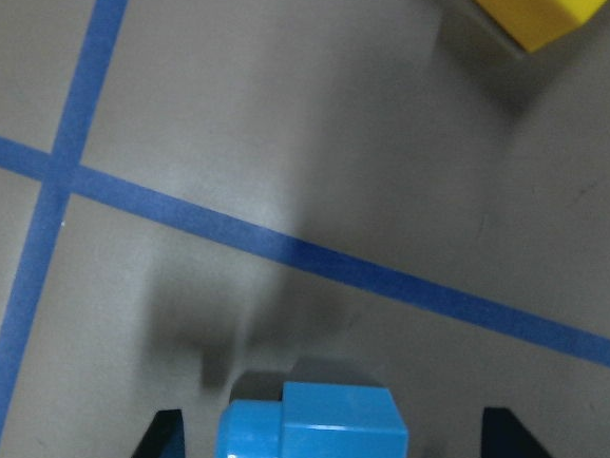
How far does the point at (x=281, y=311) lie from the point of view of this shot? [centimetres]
16.5 centimetres
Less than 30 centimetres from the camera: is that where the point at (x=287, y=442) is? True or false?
True
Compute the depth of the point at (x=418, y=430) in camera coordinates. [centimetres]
17.1 centimetres
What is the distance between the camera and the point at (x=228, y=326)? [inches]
6.5 inches
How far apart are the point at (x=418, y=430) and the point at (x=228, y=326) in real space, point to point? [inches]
3.0 inches
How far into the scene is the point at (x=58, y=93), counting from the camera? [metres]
0.153 metres
